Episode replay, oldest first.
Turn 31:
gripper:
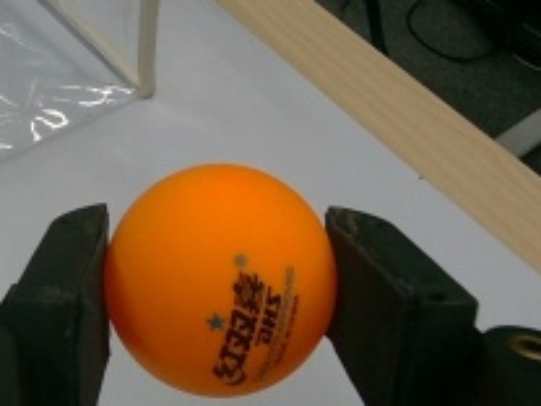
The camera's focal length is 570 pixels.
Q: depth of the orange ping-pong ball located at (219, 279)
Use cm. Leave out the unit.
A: 7.0
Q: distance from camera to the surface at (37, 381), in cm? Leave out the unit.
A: 6.6
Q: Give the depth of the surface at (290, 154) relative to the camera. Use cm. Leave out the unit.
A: 34.2
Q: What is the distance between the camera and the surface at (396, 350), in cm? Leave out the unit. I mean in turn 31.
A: 7.5
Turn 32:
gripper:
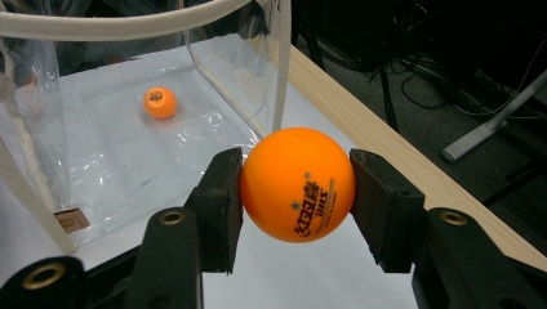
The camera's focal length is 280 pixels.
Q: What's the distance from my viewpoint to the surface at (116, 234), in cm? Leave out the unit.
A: 27.5
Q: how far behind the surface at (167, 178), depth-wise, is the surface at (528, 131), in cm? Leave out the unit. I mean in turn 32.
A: 112.4
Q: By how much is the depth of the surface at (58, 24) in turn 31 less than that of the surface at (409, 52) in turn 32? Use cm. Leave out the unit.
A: 136.7
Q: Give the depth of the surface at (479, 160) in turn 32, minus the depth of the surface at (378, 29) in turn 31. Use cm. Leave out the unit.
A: -27.6
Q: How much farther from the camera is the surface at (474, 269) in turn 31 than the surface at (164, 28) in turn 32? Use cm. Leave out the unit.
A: 18.8
